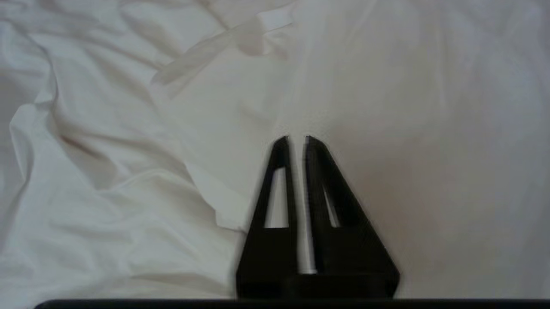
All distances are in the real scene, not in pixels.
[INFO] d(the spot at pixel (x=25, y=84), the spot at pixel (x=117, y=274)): 0.421 meters
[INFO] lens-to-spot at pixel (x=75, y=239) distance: 0.399 meters
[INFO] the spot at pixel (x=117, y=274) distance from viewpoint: 0.381 meters
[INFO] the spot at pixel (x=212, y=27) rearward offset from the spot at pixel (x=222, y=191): 0.203 meters
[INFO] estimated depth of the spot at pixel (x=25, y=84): 0.524 meters
